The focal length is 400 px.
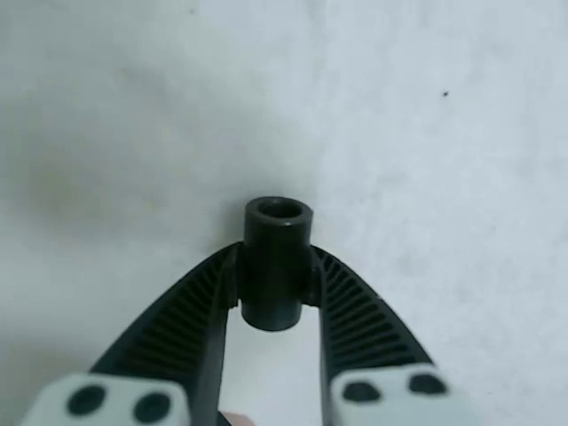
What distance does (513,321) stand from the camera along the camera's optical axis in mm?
153

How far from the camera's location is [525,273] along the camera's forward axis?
14.2cm

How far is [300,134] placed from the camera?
0.121 metres

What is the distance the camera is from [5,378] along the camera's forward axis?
16.3 centimetres

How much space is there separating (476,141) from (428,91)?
2.2cm

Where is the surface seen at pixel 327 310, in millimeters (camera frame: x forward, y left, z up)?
(103, -9, -25)

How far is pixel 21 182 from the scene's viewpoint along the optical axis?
0.128 metres

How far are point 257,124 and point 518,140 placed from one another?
0.259ft

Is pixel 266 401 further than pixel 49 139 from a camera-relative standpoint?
Yes

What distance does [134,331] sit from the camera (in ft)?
0.307

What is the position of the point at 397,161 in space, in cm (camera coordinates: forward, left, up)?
(12.5, -3.3, 1.6)

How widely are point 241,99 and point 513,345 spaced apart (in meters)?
0.139

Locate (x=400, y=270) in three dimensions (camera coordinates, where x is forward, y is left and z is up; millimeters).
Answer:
(142, -39, -20)

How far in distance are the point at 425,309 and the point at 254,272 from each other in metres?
0.069

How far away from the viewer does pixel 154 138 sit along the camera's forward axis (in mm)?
121

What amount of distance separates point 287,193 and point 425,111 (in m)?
0.049

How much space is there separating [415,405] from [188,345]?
1.94 inches

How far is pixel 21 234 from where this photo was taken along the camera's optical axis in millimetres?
135

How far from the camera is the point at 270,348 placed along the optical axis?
161 millimetres
